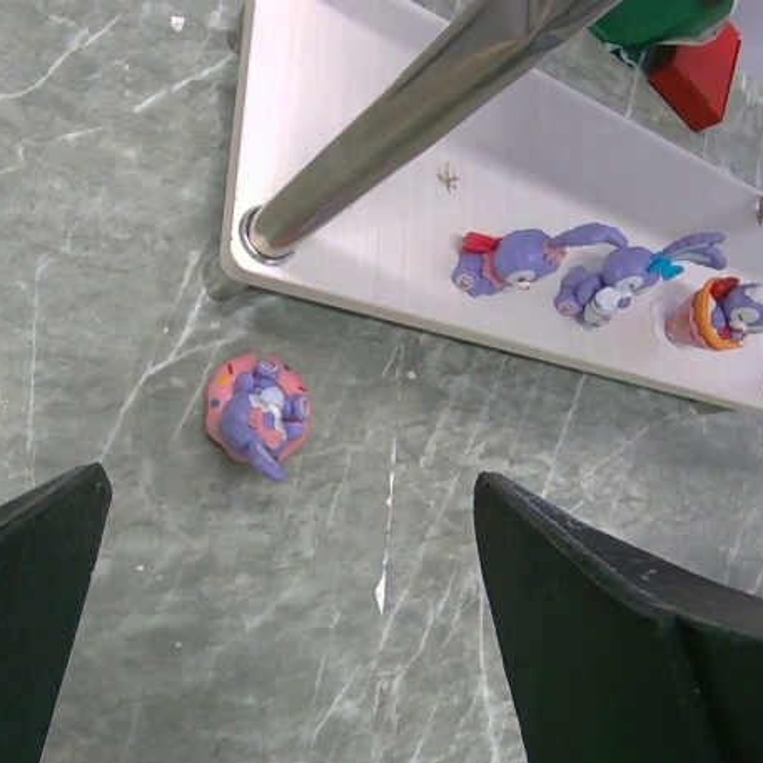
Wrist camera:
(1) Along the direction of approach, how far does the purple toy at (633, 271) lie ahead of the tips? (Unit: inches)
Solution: 8.7 in
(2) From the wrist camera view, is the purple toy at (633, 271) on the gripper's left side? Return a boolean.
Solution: false
